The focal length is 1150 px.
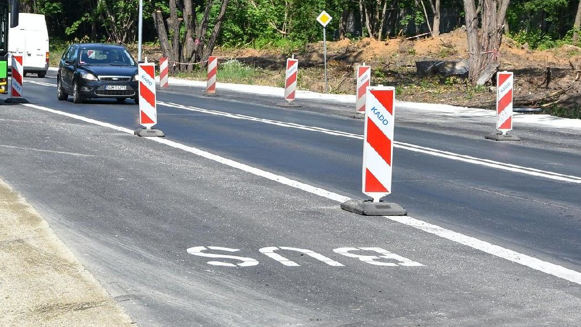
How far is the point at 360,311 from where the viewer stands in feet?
23.6

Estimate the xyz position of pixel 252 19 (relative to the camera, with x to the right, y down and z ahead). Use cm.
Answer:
(-242, -920, 7343)

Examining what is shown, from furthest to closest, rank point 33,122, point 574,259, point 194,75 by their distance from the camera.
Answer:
1. point 194,75
2. point 33,122
3. point 574,259

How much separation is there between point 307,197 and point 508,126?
11.3 m

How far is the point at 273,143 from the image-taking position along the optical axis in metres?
19.3

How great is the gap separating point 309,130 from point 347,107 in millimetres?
10443

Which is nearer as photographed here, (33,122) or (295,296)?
(295,296)

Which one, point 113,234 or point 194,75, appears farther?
point 194,75

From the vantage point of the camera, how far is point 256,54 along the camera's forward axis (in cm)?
6633

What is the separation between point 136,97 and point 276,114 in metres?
4.54

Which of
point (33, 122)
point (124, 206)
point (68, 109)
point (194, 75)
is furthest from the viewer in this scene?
point (194, 75)

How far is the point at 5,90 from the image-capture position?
92.9 ft

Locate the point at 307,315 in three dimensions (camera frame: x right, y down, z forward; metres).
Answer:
(0.10, 0.93, 7.05)

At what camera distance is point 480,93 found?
37.1m

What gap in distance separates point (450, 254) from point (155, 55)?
57.3m

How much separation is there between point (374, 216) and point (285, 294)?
3751 millimetres

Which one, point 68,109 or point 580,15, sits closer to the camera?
point 68,109

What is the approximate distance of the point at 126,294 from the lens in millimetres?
7427

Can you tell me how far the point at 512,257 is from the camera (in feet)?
30.2

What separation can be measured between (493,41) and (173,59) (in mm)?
21629

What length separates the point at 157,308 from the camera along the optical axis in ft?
23.2

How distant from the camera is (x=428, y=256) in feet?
30.1

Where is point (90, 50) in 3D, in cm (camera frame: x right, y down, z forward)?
(-541, -305, 3075)
